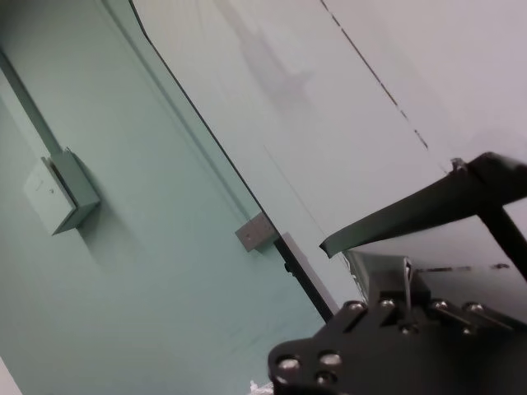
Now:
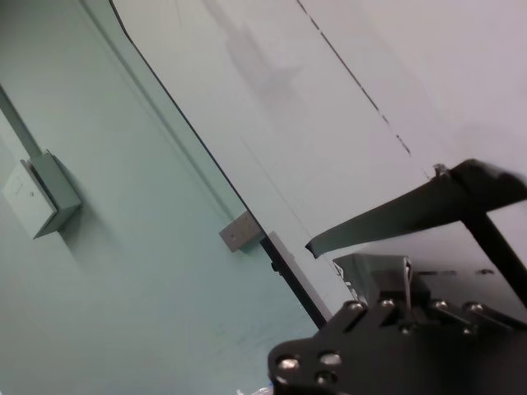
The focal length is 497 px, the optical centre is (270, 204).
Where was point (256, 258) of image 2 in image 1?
[270, 258]
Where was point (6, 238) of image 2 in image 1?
[26, 234]
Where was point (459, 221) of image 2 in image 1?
[476, 215]
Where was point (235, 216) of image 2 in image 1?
[250, 216]
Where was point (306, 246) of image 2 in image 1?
[320, 245]
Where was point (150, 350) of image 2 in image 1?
[164, 347]
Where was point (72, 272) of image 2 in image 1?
[90, 269]
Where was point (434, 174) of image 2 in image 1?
[451, 169]
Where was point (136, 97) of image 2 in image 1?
[155, 97]
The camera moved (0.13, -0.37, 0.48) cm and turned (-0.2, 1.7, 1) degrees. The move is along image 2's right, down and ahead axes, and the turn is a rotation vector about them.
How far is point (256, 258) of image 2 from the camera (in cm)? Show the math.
In image 1: (270, 258)
Lens distortion: small
Corrected for the turn = (270, 258) rotated by (0.2, -1.7, -1) degrees = (256, 256)
Shift in y = 256 - 258 = -2 px, too small to triangulate
Depth ≈ 164.7 cm
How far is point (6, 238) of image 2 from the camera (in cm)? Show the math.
In image 1: (26, 234)
Lens distortion: small
Corrected for the turn = (26, 234) rotated by (0.2, -1.7, -1) degrees = (8, 237)
Shift in x = 8 - 6 = 2 px, too small to triangulate
Depth ≈ 228.8 cm
